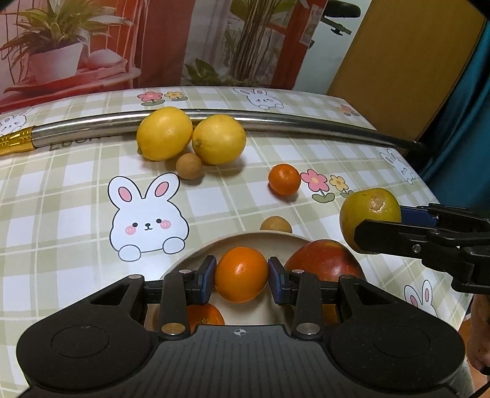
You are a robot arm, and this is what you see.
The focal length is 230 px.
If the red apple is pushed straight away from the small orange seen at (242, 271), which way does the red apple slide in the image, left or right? right
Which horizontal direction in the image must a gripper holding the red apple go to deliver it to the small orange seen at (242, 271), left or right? left
